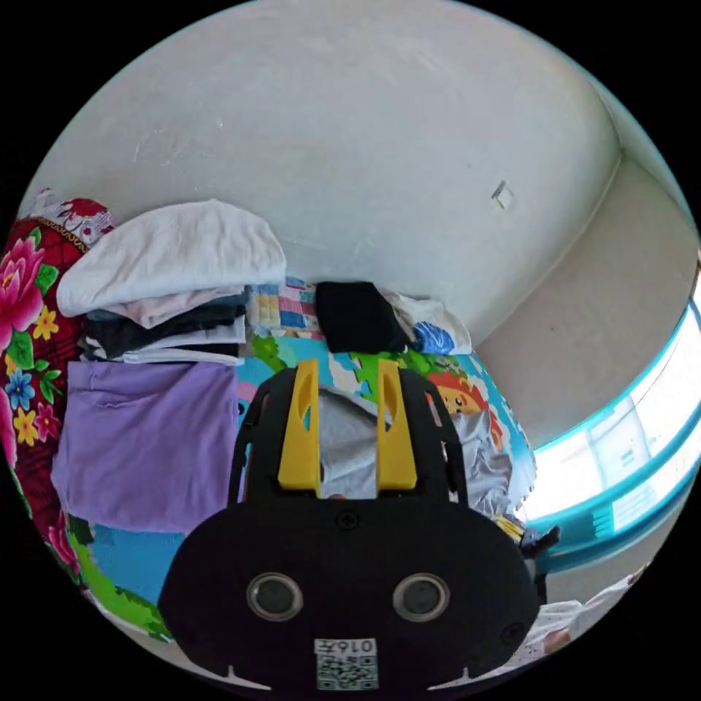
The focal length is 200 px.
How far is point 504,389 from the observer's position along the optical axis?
5.144 feet

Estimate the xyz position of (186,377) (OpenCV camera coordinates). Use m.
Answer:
(-0.313, 0.039, 0.304)

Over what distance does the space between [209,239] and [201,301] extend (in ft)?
0.380

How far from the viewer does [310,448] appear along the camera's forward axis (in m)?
0.071

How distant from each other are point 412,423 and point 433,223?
891 mm

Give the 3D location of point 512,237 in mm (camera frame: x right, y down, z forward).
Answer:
(885, -668, 835)

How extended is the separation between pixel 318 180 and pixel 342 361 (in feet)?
1.814

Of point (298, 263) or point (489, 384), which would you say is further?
point (489, 384)

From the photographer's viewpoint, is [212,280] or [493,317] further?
[493,317]

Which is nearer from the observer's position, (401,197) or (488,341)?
(401,197)

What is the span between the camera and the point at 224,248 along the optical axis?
28.7 cm

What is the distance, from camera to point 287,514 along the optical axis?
45mm

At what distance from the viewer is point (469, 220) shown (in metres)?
0.714

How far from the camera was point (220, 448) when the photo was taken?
0.858ft

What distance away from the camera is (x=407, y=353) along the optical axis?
0.752 m

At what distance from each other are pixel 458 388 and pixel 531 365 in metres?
1.268

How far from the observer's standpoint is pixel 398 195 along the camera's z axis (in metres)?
0.575

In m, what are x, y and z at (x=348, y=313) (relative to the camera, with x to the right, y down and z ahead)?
(-0.022, -0.144, 0.673)

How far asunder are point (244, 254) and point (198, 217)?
6.57 inches

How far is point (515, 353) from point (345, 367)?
172.8 cm

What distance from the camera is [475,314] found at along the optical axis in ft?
4.504

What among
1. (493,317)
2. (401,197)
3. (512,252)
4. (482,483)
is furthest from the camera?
(493,317)

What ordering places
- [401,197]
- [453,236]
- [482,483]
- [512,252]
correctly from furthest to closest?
1. [512,252]
2. [453,236]
3. [401,197]
4. [482,483]
